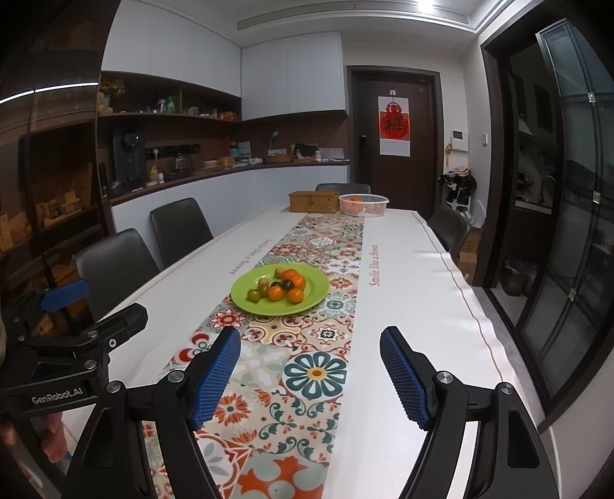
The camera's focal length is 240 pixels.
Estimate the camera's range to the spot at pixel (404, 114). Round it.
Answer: I'd say 7 ft.
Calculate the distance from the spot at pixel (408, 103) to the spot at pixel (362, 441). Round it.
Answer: approx 9 ft
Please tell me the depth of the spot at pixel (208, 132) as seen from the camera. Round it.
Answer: 6 ft, roughly.
